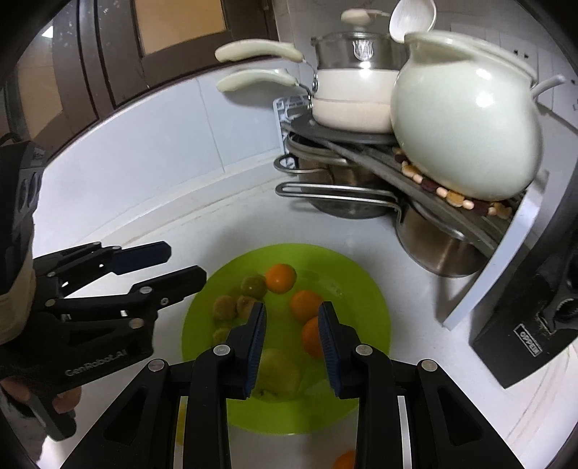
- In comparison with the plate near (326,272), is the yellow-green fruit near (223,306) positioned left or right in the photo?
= left
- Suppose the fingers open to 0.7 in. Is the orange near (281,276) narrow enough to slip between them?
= nope
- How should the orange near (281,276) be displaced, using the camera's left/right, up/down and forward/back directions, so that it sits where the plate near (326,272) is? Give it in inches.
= 2.0 to the right / 0.1 up / 0.7 forward
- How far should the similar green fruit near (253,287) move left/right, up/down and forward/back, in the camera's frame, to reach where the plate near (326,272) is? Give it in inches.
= 3.3 to the right / 0.6 up / 0.8 forward
